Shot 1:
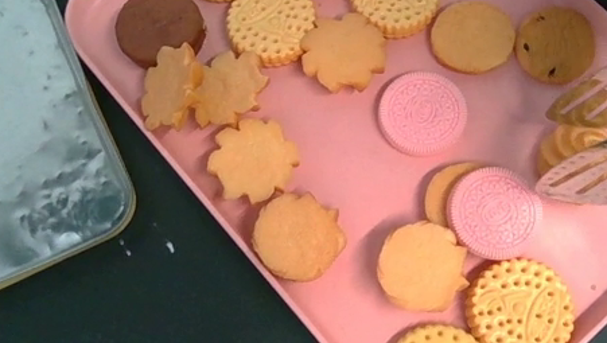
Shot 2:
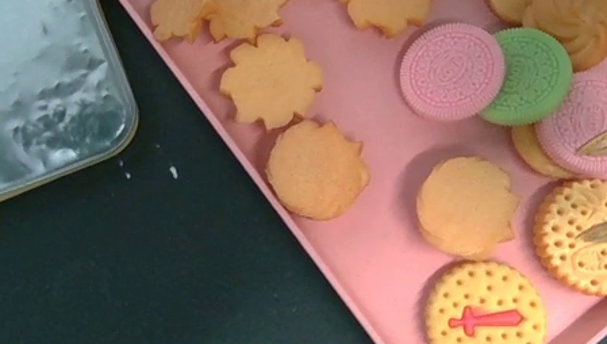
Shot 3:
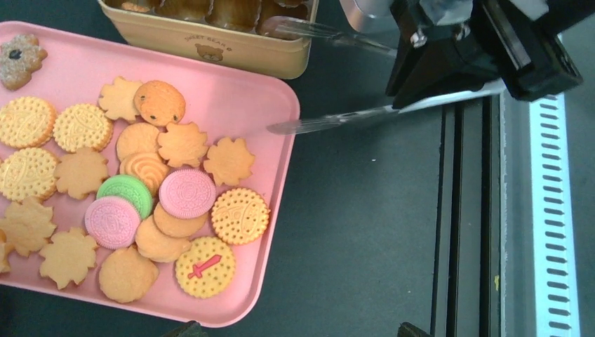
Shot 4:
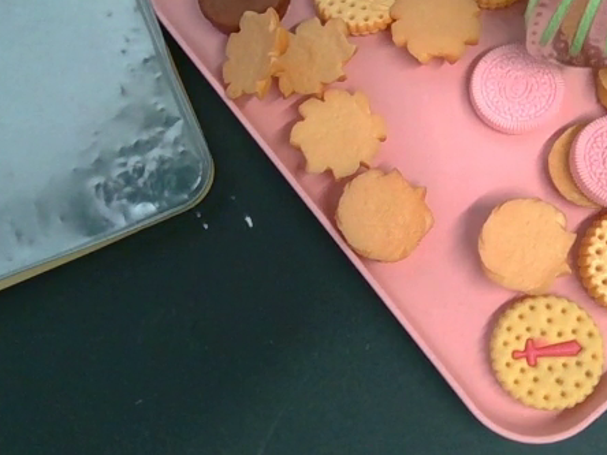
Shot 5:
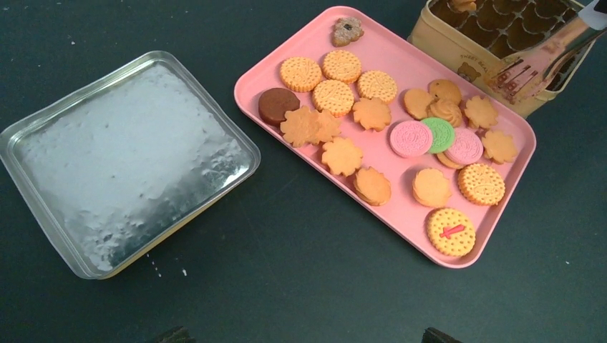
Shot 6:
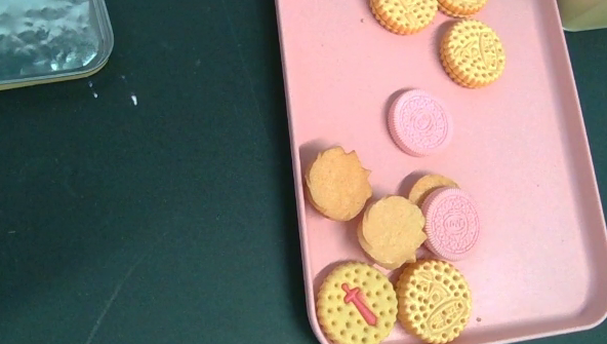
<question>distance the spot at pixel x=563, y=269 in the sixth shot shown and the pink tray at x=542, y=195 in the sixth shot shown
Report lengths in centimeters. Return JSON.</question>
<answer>{"result_cm": 5.2}</answer>
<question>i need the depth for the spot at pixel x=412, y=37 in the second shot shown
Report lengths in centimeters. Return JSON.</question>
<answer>{"result_cm": 26.6}</answer>
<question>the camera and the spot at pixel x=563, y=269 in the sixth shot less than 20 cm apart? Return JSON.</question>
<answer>{"result": false}</answer>
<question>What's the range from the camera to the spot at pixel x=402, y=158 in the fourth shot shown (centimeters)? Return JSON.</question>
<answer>{"result_cm": 27.3}</answer>
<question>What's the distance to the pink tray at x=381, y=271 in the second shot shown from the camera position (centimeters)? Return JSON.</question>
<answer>{"result_cm": 24.2}</answer>
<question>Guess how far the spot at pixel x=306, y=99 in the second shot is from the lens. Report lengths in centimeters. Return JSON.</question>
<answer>{"result_cm": 24.9}</answer>
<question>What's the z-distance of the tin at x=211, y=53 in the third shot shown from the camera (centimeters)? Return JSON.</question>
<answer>{"result_cm": 27.8}</answer>
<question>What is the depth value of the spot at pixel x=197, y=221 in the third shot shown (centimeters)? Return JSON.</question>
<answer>{"result_cm": 24.6}</answer>
